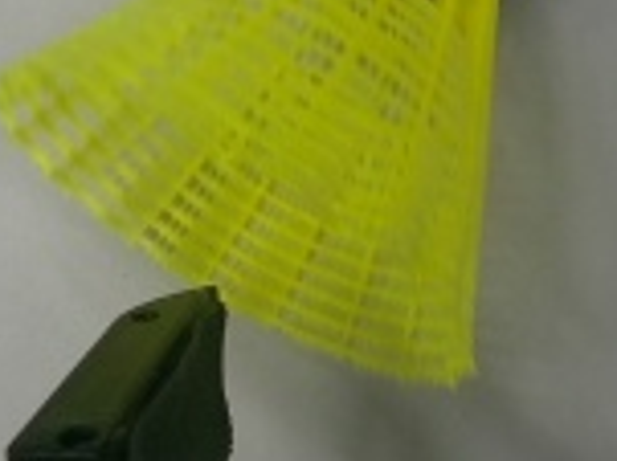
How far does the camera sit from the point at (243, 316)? 13.8 cm.
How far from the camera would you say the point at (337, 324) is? 13.3 cm.
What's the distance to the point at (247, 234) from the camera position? 13.4 cm.
